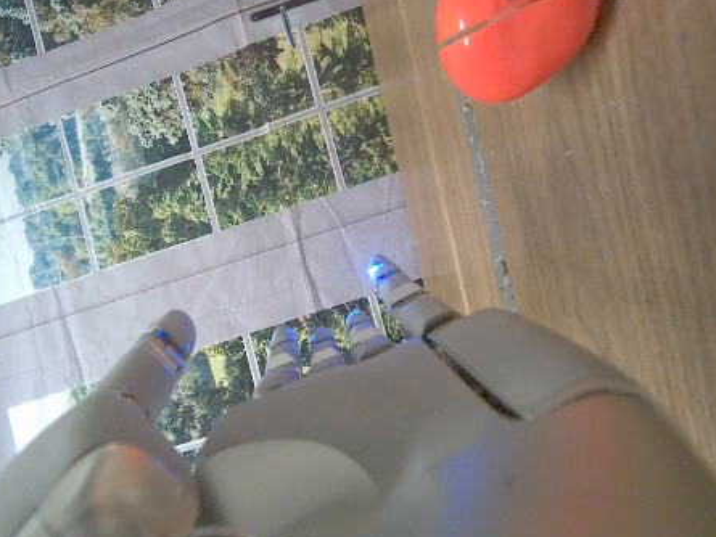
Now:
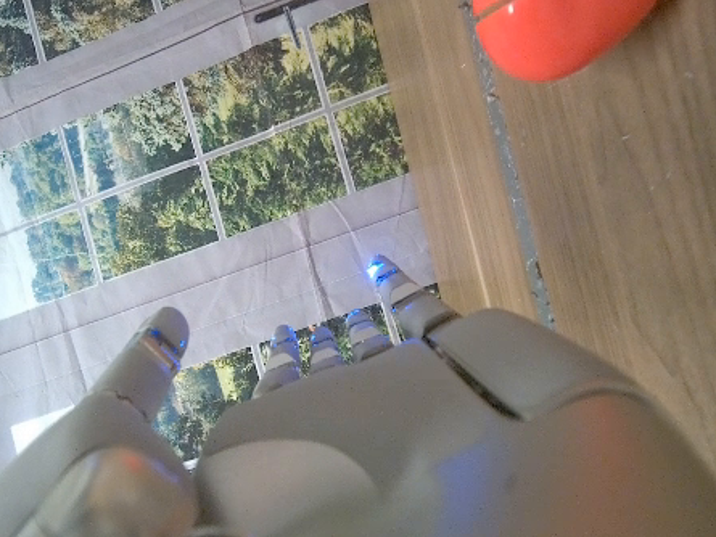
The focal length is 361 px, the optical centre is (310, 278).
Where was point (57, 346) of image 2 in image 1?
[53, 332]
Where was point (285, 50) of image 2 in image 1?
[280, 49]
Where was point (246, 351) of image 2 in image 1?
[238, 340]
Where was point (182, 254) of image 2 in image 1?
[177, 245]
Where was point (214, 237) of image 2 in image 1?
[209, 229]
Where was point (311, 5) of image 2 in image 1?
[306, 6]
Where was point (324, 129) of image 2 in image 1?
[317, 127]
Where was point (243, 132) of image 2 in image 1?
[238, 128]
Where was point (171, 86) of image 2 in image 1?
[168, 80]
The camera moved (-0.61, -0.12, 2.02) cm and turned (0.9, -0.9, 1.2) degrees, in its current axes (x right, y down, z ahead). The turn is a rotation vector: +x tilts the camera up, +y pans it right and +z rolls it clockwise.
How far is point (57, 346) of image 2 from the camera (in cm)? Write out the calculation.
In image 1: (53, 332)
Lens distortion: small
Corrected for the turn = (53, 332) rotated by (-0.9, 0.9, -1.2) degrees = (62, 342)
Disparity in x = 62 − 57 = 5 px, too small to triangulate
Depth ≈ 54.0 cm
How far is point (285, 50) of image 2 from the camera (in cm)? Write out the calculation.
In image 1: (280, 49)
Lens distortion: small, but non-square pixels can throw off triangulation
Depth ≈ 51.7 cm
